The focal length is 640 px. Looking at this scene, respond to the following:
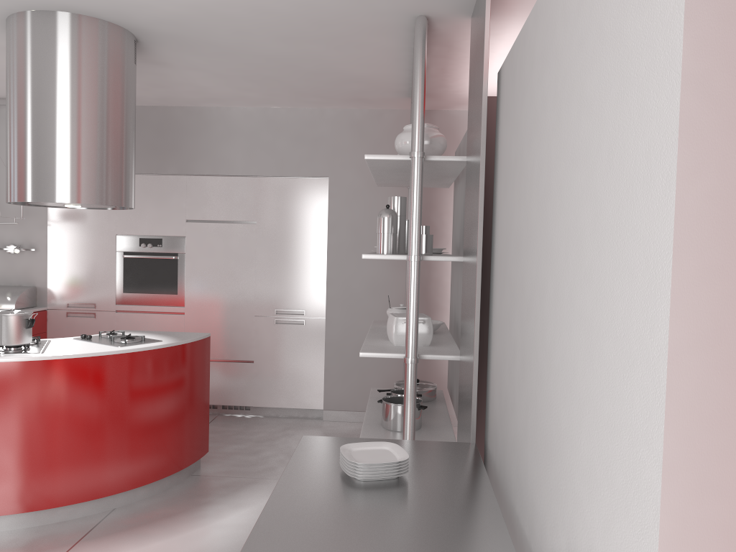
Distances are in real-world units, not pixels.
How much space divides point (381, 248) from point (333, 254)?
186cm

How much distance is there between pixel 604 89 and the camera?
1193 millimetres

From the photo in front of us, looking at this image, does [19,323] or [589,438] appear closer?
[589,438]

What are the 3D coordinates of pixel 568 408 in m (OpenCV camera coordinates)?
(0.43, 0.29, 1.38)

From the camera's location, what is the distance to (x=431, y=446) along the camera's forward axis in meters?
2.54

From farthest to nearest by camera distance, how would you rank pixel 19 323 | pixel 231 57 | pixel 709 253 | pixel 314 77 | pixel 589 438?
1. pixel 314 77
2. pixel 231 57
3. pixel 19 323
4. pixel 589 438
5. pixel 709 253

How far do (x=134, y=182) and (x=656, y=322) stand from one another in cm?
322

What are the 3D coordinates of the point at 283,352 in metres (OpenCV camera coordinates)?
(-0.71, 0.64, 5.36)

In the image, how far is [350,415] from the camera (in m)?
5.33

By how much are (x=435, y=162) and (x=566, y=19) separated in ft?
6.02

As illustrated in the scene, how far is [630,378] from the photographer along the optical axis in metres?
1.01

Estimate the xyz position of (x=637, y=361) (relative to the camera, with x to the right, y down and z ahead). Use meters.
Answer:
(0.42, 0.13, 0.99)

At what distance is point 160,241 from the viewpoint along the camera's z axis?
5.38 m

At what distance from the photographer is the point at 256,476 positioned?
4040 millimetres

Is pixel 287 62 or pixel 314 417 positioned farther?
pixel 314 417

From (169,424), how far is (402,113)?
303 cm

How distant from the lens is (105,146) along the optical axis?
3320mm

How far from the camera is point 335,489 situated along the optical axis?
6.77ft

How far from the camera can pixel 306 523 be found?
5.93 feet

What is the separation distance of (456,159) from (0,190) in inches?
166

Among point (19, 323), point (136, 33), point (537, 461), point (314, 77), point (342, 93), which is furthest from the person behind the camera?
point (342, 93)

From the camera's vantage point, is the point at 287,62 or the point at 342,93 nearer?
the point at 287,62

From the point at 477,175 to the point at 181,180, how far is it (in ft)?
11.2
